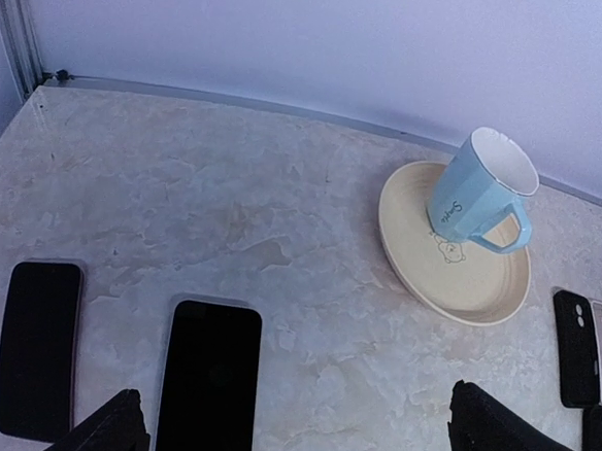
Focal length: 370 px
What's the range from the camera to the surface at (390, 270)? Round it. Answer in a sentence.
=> The surface at (390, 270) sits 35 centimeters from the camera.
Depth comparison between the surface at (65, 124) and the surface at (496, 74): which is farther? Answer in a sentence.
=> Of the surface at (65, 124) and the surface at (496, 74), the one with the larger depth is the surface at (496, 74).
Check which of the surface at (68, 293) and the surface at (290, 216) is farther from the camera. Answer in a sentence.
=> Of the surface at (68, 293) and the surface at (290, 216), the one sitting further away is the surface at (290, 216).
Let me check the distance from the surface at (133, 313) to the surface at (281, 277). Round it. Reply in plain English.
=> Straight-line distance, the surface at (133, 313) to the surface at (281, 277): 13 centimeters.
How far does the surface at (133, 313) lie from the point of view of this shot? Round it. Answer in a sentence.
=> Along the camera's viewing axis, the surface at (133, 313) is 27 centimeters out.
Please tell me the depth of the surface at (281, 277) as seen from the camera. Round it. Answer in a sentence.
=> As far as I can tell, the surface at (281, 277) is 32 centimeters from the camera.
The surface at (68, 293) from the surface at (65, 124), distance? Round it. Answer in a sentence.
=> Going straight from the surface at (68, 293) to the surface at (65, 124) covers 22 centimeters.
